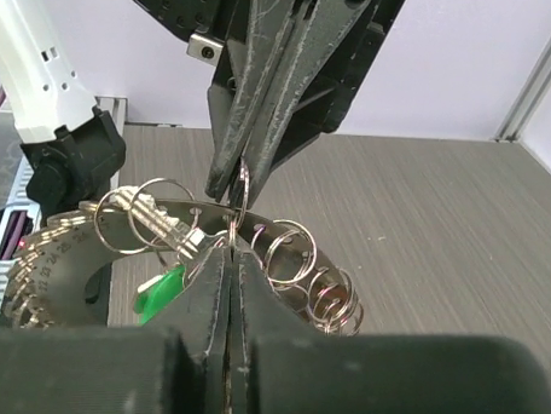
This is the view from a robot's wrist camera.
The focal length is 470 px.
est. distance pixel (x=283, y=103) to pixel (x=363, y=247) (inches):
18.3
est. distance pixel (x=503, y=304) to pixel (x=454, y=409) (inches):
23.7
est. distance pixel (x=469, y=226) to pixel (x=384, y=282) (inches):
7.4
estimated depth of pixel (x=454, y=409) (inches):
1.3
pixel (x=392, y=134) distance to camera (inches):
35.6
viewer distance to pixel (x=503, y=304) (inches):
22.4
